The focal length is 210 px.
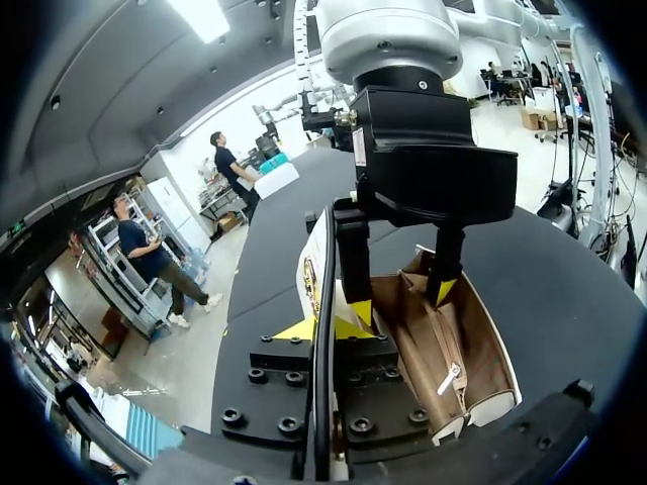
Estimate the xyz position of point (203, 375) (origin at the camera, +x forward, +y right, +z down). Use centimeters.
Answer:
(137.8, -104.4, 118.0)

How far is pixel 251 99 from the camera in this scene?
4.233 m

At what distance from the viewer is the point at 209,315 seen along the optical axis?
214.6cm

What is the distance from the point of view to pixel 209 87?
11.391 feet

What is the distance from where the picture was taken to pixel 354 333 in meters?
0.093

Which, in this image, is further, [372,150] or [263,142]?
[263,142]

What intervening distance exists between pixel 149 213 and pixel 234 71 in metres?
3.625

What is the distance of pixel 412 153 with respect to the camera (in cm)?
7.8

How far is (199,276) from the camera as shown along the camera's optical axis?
9.936 feet

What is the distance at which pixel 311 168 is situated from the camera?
149.6 cm

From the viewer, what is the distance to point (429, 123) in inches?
4.15

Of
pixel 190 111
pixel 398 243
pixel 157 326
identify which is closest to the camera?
pixel 398 243

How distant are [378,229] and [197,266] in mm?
3492

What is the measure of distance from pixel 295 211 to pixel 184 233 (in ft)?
13.099

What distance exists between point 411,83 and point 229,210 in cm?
514.0

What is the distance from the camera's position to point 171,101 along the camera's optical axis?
3.140m

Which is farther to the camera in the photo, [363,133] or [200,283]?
[200,283]

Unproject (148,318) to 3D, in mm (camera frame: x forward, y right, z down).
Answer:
(2241, -2624, 1175)

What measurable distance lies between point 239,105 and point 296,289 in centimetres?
546.1

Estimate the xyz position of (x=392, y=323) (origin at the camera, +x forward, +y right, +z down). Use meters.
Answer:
(0.234, 0.083, 0.100)

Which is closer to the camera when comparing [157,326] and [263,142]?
[157,326]

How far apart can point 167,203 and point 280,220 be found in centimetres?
409.8

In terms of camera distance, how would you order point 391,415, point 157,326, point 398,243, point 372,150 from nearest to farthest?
point 391,415
point 372,150
point 398,243
point 157,326
